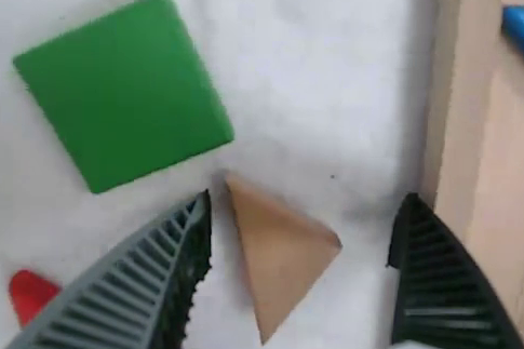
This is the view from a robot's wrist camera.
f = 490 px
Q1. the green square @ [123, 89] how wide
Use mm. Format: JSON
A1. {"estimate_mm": 36}

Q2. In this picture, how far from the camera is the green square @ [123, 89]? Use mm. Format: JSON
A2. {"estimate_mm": 104}

